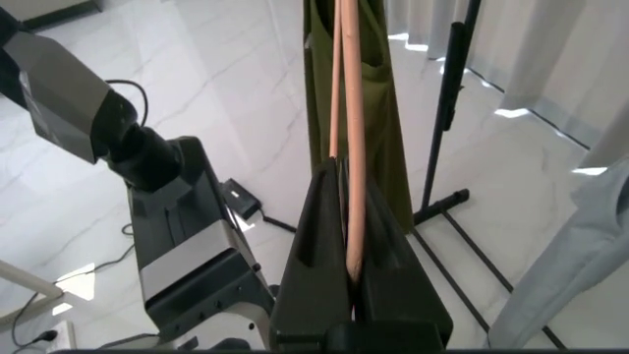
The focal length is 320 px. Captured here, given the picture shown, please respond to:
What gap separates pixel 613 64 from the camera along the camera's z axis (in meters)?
1.03

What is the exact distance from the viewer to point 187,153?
0.53 meters

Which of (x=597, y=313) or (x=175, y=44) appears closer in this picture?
(x=597, y=313)

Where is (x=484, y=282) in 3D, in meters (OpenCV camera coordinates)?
(0.556, 0.346, 1.026)

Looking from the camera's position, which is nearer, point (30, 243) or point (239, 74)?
point (30, 243)

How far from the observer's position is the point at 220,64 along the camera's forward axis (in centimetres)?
205.2

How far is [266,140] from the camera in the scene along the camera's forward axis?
1551mm

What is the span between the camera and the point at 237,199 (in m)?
1.33

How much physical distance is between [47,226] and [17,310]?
0.41 m

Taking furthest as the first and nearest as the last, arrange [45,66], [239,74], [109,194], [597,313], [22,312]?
1. [239,74]
2. [109,194]
3. [22,312]
4. [597,313]
5. [45,66]

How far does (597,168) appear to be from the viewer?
1.15 m

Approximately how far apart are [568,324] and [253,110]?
1550mm

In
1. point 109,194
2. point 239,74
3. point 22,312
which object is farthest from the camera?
point 239,74

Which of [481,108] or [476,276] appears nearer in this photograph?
[476,276]

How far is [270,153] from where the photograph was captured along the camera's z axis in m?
1.49

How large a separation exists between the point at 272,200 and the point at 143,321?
2.066 feet

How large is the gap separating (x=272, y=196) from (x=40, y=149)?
1.57 m

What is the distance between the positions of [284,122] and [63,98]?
4.210ft

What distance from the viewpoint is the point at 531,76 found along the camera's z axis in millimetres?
1272

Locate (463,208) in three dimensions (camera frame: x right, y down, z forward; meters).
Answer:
(0.566, 0.121, 1.195)

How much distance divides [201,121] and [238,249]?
1.47 m

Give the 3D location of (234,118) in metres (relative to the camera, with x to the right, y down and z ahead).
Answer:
(-0.426, -0.314, 1.697)

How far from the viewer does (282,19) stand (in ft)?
7.40
